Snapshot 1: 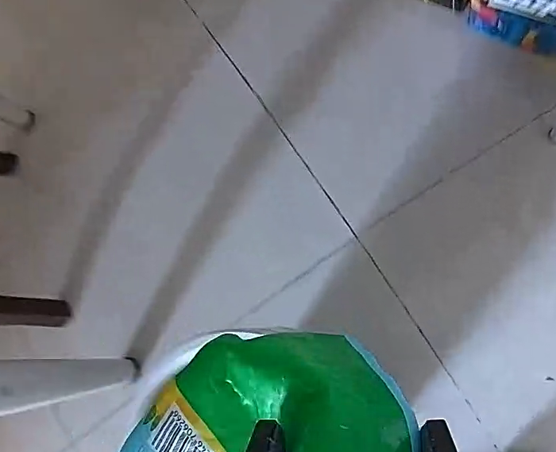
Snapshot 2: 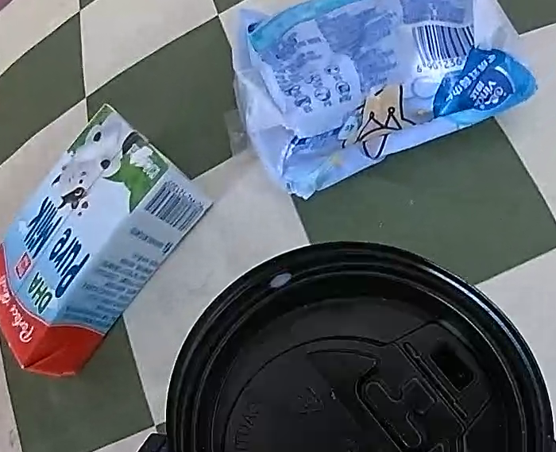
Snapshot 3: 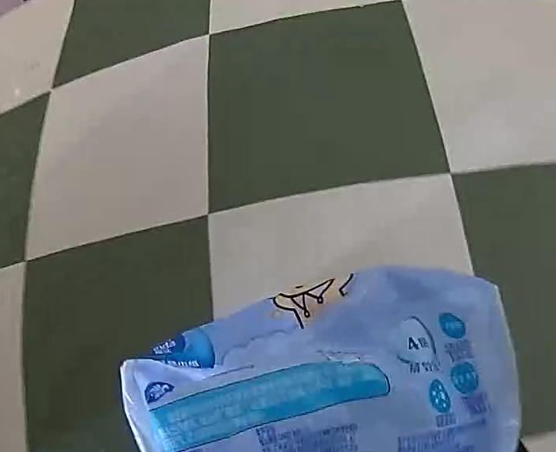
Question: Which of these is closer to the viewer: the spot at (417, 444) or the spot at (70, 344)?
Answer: the spot at (417, 444)

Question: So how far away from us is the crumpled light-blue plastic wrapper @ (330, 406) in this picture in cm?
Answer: 8.5 cm

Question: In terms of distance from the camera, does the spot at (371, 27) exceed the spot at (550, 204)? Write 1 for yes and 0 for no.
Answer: 1

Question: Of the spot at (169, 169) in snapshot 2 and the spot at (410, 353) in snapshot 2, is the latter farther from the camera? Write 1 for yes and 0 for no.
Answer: 0

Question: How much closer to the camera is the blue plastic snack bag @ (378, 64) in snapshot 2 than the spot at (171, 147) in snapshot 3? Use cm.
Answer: 2.6 cm

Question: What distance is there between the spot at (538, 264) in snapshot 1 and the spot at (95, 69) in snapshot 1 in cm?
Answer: 87.1 cm

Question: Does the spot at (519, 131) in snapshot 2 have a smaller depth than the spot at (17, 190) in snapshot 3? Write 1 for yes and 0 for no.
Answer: 1

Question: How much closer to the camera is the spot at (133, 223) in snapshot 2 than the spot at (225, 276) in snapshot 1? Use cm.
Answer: 58.0 cm

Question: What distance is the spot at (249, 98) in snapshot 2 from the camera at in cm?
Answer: 15.8 cm

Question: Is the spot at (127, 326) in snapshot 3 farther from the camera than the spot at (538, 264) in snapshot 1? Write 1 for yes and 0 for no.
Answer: 0

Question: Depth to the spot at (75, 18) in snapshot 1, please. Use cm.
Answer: 96.9 cm

